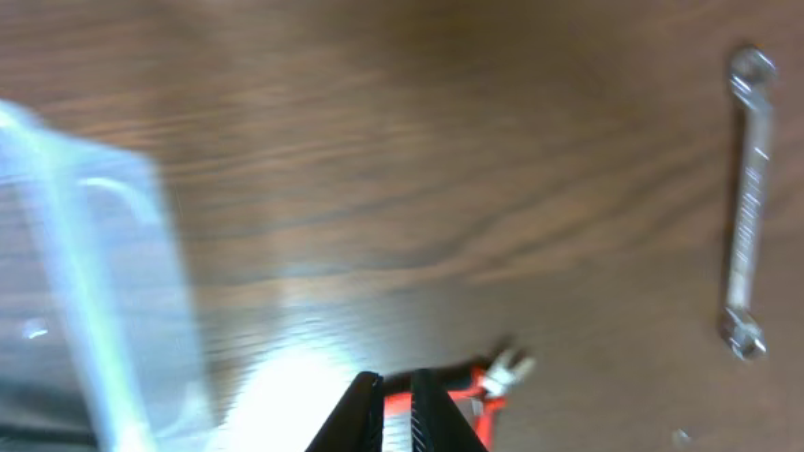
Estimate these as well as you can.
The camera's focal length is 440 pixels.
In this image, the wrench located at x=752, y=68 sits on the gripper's right.
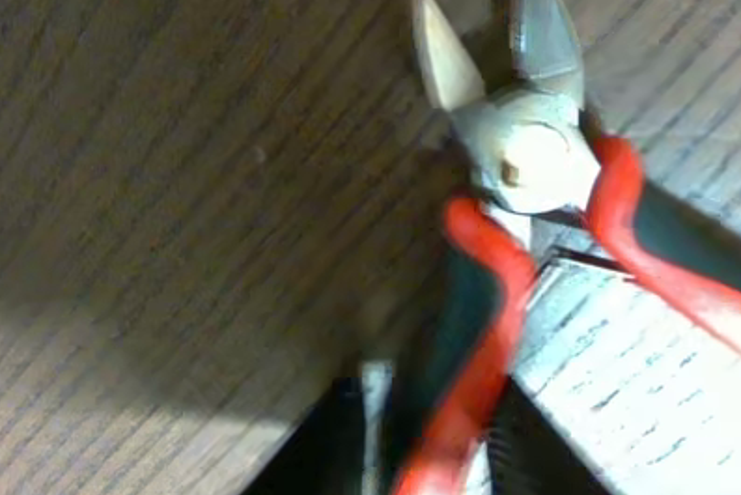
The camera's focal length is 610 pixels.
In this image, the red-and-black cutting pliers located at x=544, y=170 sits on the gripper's right.
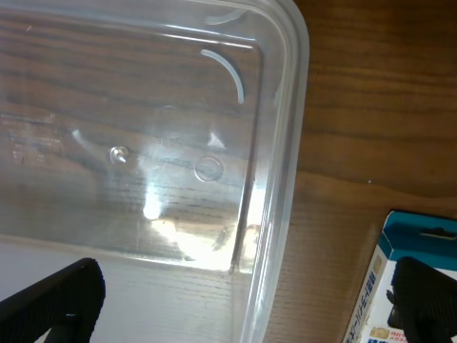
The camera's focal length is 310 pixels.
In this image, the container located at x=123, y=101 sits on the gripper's left.
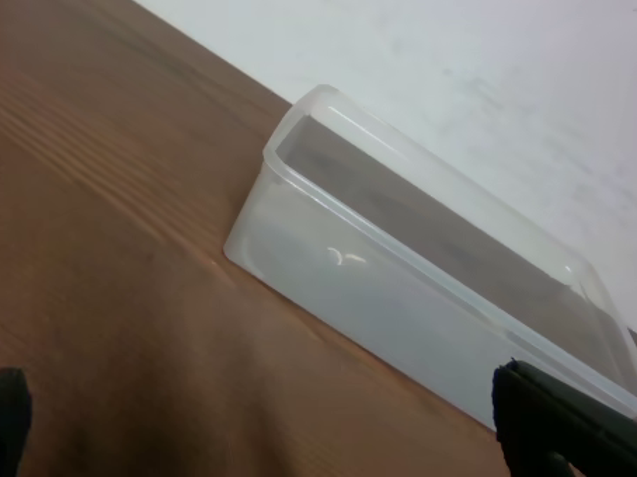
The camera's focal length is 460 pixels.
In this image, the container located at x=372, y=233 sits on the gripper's right.
